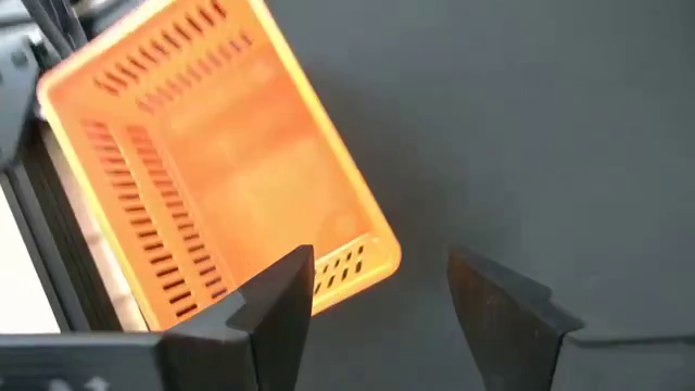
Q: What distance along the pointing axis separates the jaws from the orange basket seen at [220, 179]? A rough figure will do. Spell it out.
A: eleven centimetres
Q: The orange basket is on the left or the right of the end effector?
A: left
